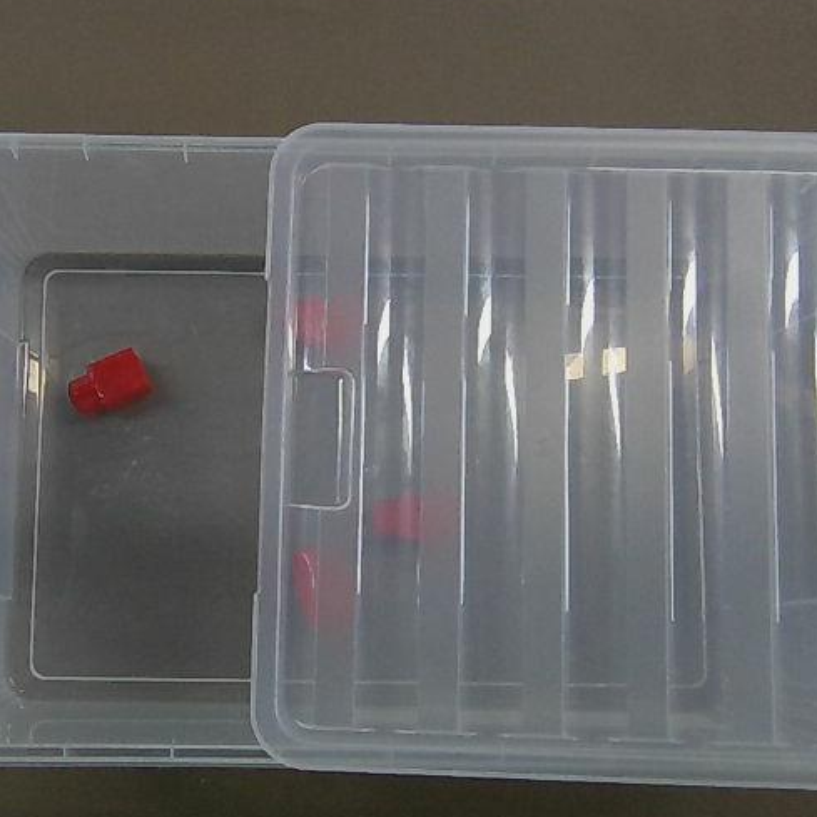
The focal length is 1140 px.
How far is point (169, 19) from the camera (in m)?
0.893
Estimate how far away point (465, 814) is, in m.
0.830
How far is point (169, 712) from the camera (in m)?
0.838
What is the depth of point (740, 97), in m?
0.887
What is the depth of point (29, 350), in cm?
86.9
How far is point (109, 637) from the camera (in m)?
0.844
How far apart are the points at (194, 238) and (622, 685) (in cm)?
45.5
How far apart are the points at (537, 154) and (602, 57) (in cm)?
24.8
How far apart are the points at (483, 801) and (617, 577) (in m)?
0.245
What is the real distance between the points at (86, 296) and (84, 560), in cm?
20.2
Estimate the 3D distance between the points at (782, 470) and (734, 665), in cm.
12.1
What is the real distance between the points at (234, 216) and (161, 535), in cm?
25.2
